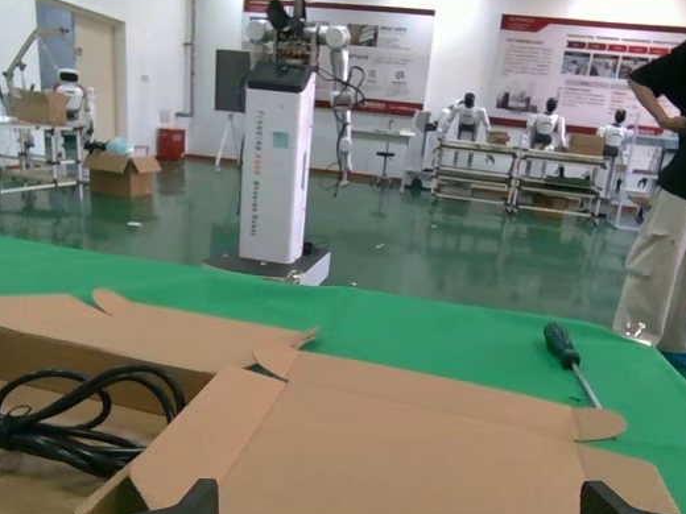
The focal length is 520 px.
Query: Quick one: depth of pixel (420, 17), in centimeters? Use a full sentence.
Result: Seen from the camera, pixel (420, 17) lies at a depth of 631 cm.
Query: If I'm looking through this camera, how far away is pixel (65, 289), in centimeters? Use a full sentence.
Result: The depth of pixel (65, 289) is 72 cm.
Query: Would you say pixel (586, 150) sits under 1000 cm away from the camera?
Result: yes
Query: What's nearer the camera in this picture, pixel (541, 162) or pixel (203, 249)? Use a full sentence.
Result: Between pixel (541, 162) and pixel (203, 249), the one more in the foreground is pixel (203, 249).
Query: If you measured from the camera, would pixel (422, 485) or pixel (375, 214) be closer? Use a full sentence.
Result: Of pixel (422, 485) and pixel (375, 214), the shallower in depth is pixel (422, 485).
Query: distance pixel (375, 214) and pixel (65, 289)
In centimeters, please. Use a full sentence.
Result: The Euclidean distance from pixel (375, 214) to pixel (65, 289) measures 462 cm.
